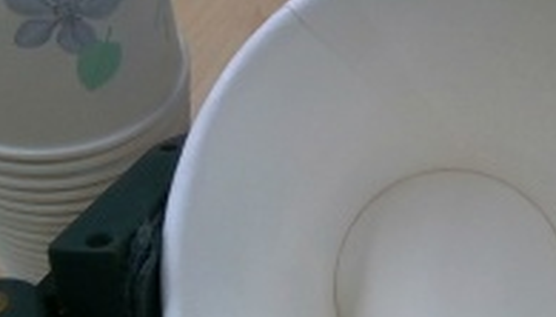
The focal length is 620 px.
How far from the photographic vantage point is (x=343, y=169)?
104 millimetres

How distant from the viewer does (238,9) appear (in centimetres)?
36.9

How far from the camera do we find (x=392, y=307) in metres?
0.12

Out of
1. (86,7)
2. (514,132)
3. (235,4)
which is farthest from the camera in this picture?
(235,4)

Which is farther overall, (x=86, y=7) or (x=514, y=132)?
(x=86, y=7)

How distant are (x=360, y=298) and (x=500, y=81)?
50 millimetres

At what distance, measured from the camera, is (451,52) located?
0.293ft

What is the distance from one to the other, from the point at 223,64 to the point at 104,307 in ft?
0.90

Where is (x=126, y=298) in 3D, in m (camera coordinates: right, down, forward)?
(-0.016, 0.016, 0.073)

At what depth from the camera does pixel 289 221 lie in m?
0.10

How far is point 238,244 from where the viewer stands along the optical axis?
0.09m

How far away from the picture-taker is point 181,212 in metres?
0.08

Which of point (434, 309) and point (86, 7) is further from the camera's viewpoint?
point (86, 7)

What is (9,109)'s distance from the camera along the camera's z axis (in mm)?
165

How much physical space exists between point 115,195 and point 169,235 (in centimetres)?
1.1

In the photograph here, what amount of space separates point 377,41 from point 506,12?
19 mm

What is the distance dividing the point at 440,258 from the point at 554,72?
45 millimetres

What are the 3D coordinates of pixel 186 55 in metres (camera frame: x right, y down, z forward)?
(-0.027, -0.031, 0.197)

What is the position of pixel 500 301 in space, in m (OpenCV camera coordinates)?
(0.041, 0.027, 0.110)

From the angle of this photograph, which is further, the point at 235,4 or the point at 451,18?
the point at 235,4

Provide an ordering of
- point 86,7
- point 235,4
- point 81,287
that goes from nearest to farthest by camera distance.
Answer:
point 81,287 < point 86,7 < point 235,4

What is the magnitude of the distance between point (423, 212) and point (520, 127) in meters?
0.03

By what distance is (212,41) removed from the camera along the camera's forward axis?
0.35 meters
